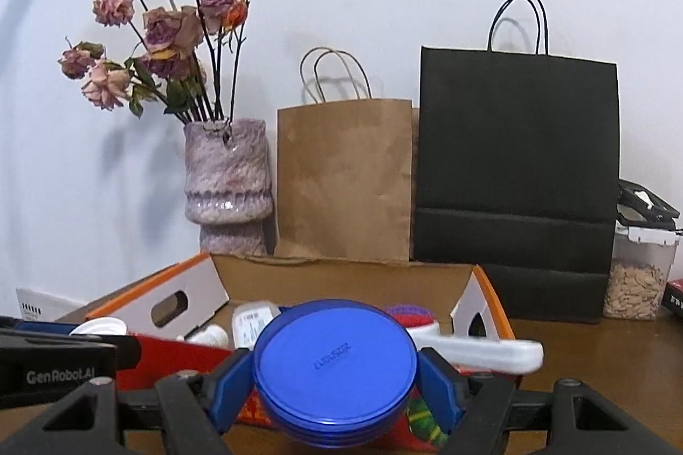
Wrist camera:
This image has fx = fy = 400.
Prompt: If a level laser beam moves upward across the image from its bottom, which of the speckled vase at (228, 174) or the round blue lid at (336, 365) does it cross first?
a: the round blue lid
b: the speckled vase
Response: a: the round blue lid

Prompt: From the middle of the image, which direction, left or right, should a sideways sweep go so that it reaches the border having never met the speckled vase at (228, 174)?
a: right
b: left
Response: a: right

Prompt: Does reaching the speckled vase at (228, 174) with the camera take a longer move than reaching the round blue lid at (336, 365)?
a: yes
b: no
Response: a: yes

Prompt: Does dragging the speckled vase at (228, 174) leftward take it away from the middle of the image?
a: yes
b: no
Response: a: yes

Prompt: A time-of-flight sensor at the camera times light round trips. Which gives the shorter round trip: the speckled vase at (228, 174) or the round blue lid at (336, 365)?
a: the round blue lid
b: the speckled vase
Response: a: the round blue lid

